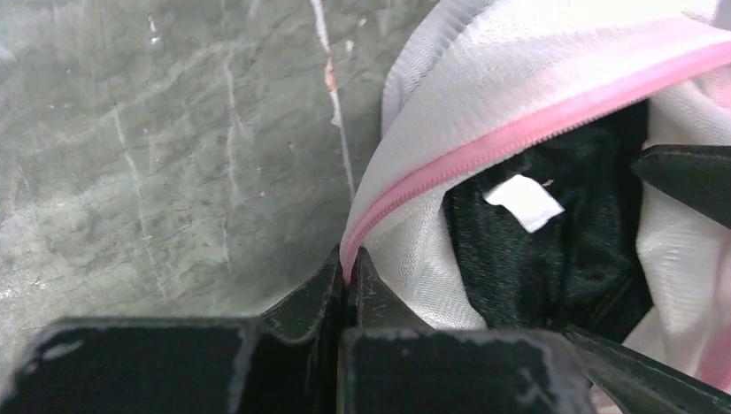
Between the point at (516, 306) and the point at (204, 42), which is nearer the lens? Reply in plain English. Answer: That's the point at (204, 42).
Between the point at (384, 195) and the point at (334, 204), which is nearer the lens? Reply in plain English. Answer: That's the point at (384, 195).
Now find how far the point at (142, 183) is from the point at (384, 195). Reply in plain English. Answer: Around 3.0 in.
Tell me the distance between the camera and the point at (99, 170). Reply in plain English. Answer: Approximately 4.4 in.
Quick sanity check: the point at (142, 183) more than 2 in out from the camera? Return a boolean. Answer: true
What is the true 3D distance from the point at (204, 42) to the point at (99, 170)? Reply in plain English. Answer: Roughly 1.9 in in a straight line.
How far from the camera would you say the point at (615, 371) is? Reply in plain English. Answer: Somewhere near 3.8 in.
What's the as-the-crow-flies distance from the point at (615, 371) to the point at (516, 306)? Reply in plain English. Answer: Roughly 2.2 in in a straight line.
